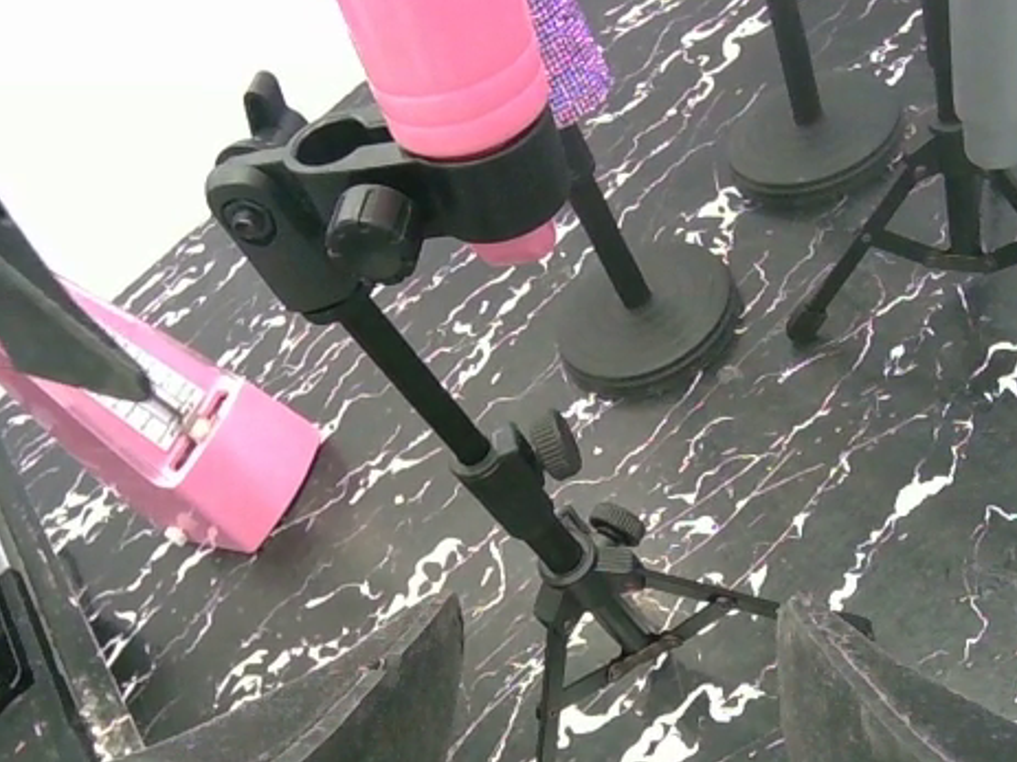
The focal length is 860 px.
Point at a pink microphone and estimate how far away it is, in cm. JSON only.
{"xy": [440, 29], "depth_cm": 14.3}
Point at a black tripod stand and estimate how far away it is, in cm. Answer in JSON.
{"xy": [943, 159], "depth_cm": 36.7}
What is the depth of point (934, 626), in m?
0.349
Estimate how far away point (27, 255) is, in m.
0.310
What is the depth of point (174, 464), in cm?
49.5
